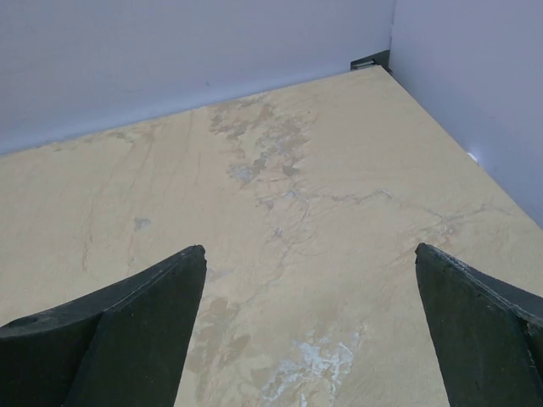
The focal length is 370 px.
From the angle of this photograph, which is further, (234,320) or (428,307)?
(234,320)

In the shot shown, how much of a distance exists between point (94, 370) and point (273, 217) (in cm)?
27.4

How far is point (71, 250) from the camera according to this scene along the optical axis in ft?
1.173

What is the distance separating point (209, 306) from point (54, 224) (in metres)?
0.196

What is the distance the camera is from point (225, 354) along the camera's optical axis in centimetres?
26.6

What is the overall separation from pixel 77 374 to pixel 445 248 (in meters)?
0.288

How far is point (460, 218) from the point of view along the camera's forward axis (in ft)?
1.029

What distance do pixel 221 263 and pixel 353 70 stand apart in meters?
0.372

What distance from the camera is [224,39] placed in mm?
479

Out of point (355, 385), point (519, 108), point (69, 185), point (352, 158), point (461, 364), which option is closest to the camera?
point (461, 364)

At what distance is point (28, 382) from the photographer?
6.1cm

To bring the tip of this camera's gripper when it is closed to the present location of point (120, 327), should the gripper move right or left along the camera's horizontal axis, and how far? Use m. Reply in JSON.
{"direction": "left", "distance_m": 0.048}

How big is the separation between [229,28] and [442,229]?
354 mm

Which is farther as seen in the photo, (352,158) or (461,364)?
(352,158)

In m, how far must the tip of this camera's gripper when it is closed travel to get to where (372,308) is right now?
0.147

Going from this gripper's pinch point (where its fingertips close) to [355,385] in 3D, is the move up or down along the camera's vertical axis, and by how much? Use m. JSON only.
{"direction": "down", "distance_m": 0.092}

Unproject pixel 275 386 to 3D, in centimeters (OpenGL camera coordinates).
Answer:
(0.3, -12.3, -24.6)

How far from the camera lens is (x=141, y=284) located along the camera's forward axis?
10.3 cm

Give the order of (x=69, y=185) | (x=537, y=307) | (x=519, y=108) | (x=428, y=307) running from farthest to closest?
(x=69, y=185) → (x=519, y=108) → (x=428, y=307) → (x=537, y=307)

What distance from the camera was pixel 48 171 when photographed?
44.5 cm

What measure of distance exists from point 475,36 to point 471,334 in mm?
359

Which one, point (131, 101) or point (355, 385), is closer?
point (355, 385)

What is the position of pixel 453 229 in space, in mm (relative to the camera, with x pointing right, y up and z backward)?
(160, -23, -307)

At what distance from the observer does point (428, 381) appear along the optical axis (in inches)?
9.05

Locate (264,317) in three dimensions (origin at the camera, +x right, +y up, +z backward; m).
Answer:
(-0.005, -0.087, -0.280)

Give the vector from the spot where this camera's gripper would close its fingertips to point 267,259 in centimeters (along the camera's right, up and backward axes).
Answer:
(-1.7, -1.9, -16.9)

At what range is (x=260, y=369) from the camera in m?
0.255
